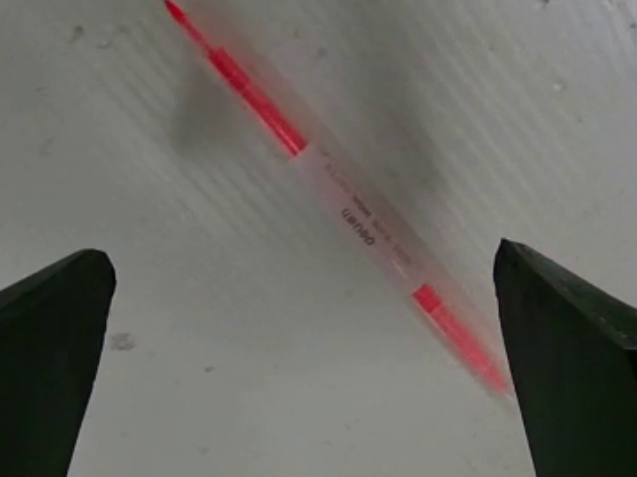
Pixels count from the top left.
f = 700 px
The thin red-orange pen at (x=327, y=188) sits 3 cm from the gripper's fingertips.
